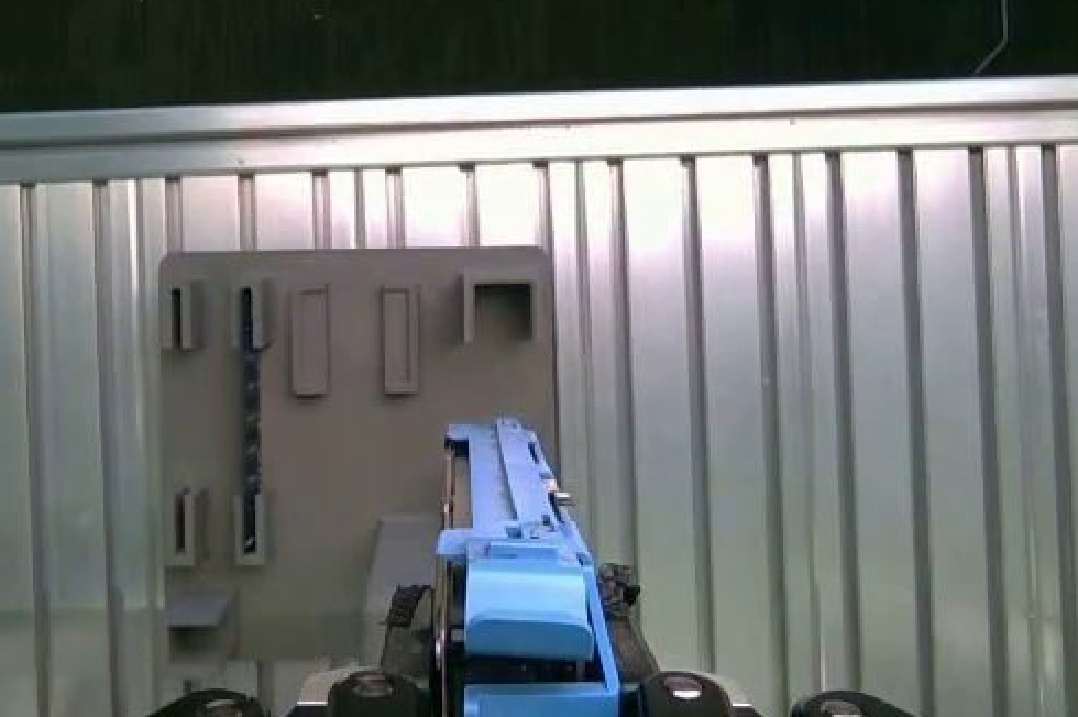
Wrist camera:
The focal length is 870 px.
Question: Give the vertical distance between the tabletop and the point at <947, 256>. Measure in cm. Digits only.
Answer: 0.0

